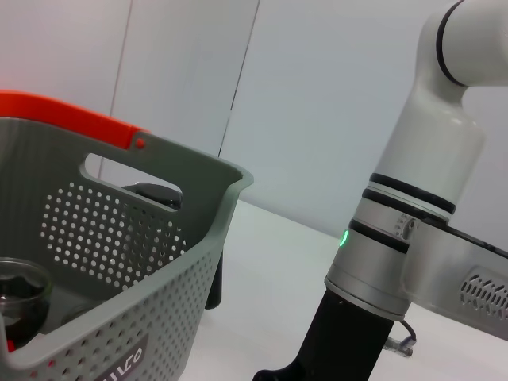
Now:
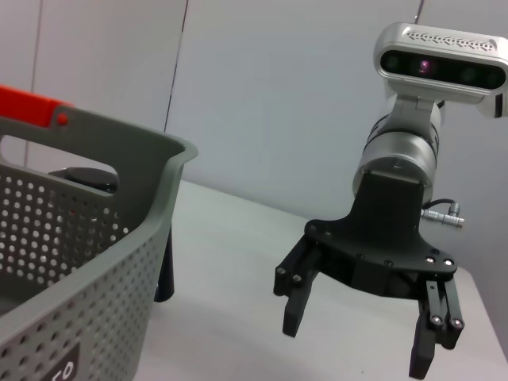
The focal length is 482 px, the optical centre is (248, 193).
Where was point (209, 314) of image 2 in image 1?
[252, 325]
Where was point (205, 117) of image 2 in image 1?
[259, 140]
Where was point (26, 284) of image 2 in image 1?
[96, 282]
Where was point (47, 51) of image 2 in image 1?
[126, 79]
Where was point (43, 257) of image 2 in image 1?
[112, 260]
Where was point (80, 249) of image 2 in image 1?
[145, 256]
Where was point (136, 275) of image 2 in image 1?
[194, 283]
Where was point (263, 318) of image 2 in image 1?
[301, 334]
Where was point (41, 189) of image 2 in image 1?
[117, 201]
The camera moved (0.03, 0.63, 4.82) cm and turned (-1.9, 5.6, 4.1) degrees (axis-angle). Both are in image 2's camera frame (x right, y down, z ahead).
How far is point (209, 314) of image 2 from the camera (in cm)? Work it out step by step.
Same point in image 1: (252, 325)
Lens distortion: small
With the camera's turn undone = (252, 325) rotated by (1.9, -5.6, -4.1) degrees = (214, 309)
Disparity in x = 214 - 209 = 5 px, too small to triangulate
Estimated depth: about 49.5 cm
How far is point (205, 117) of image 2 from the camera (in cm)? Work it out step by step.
Same point in image 1: (259, 140)
Lens distortion: small
With the camera's turn undone = (259, 140) rotated by (1.9, -5.6, -4.1) degrees = (207, 125)
Disparity in y = 125 - 117 = 8 px, too small to triangulate
Estimated depth: about 89.6 cm
